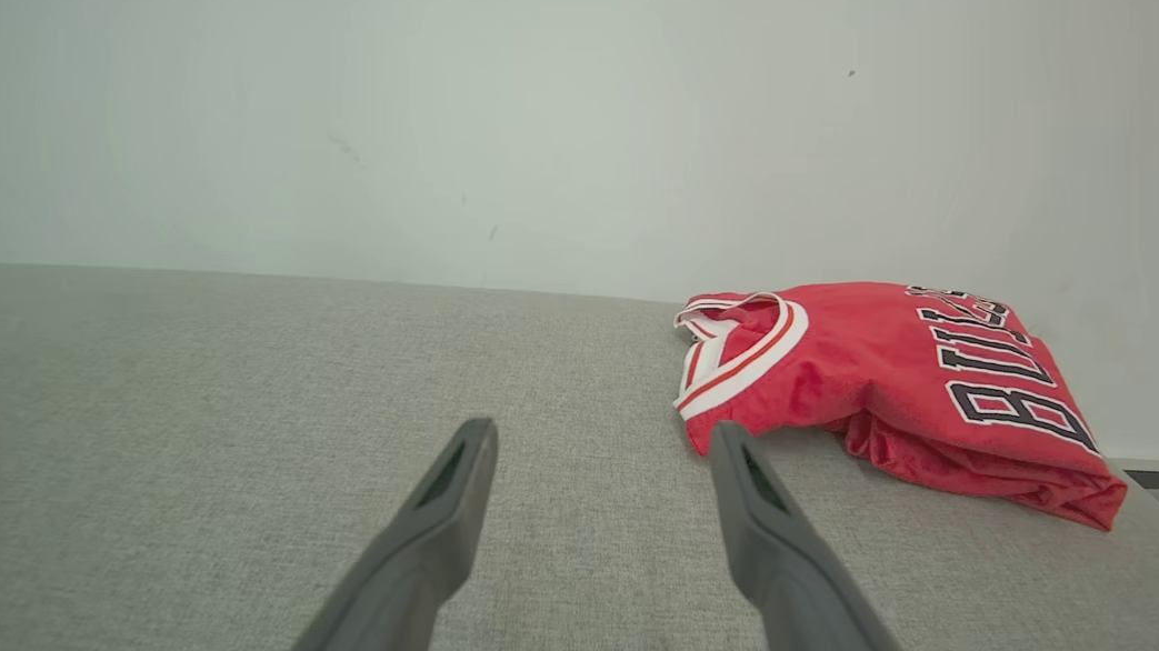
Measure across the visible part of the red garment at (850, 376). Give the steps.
True span ≈ 19.0 cm
Opposite edges: (692, 347), (1083, 420)
Span in the image = √((1083 − 692)² + (420 − 347)²) = 398 px
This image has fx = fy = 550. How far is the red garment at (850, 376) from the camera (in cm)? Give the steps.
Depth = focal length × true span / span in the image = 550 × 19.0 / 398 = 26.3 cm
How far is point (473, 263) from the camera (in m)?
0.64
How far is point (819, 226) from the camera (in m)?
0.62
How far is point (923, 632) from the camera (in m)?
0.20
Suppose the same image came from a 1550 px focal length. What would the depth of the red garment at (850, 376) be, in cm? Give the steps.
Depth = focal length × true span / span in the image = 1550 × 19.0 / 398 = 74.0 cm
